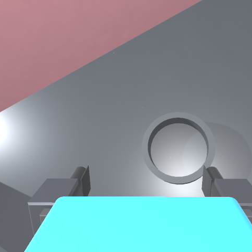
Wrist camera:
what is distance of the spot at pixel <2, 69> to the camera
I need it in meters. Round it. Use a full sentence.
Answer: Seen from the camera, the spot at pixel <2, 69> lies at a depth of 0.71m.
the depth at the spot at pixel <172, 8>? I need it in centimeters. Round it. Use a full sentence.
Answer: From the viewpoint of this photo, the spot at pixel <172, 8> is 76cm away.
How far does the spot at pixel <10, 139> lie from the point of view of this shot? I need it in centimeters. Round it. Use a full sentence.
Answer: From the viewpoint of this photo, the spot at pixel <10, 139> is 37cm away.
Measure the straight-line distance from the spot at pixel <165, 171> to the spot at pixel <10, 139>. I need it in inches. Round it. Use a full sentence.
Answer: The spot at pixel <165, 171> and the spot at pixel <10, 139> sit about 10in from each other.
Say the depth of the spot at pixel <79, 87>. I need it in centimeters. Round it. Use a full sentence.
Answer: The z-distance from the camera to the spot at pixel <79, 87> is 37cm.
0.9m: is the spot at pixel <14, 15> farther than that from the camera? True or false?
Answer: false
